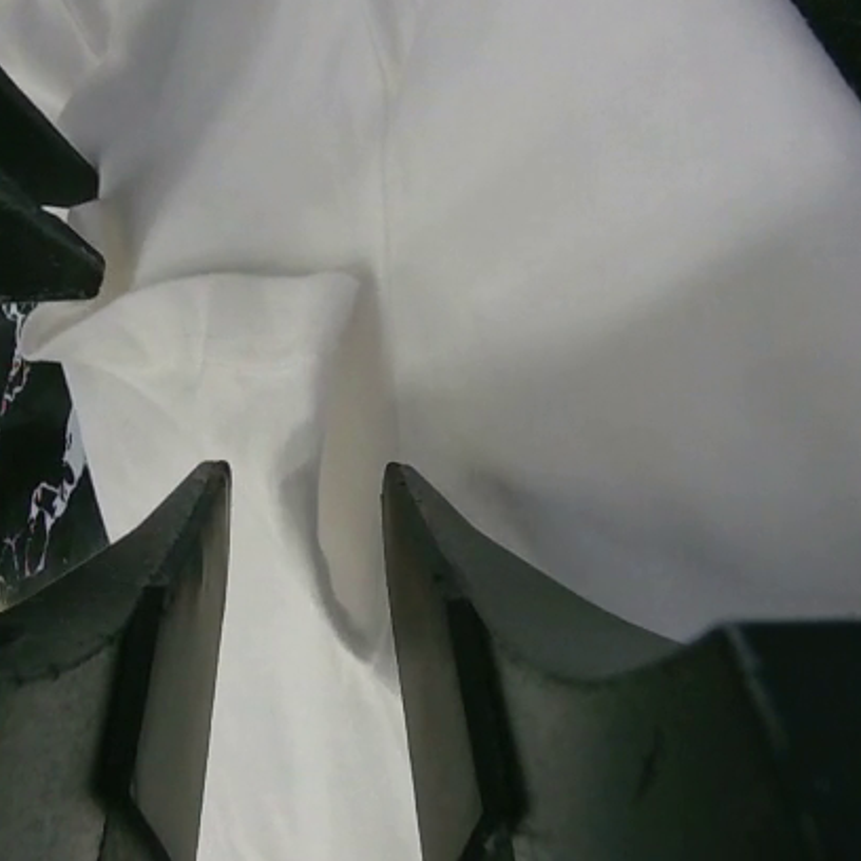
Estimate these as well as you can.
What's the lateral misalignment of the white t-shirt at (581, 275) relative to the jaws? 49mm to the right
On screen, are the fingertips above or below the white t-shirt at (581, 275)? below
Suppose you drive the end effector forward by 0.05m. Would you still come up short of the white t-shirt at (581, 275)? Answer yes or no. no
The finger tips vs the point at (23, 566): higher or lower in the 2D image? higher
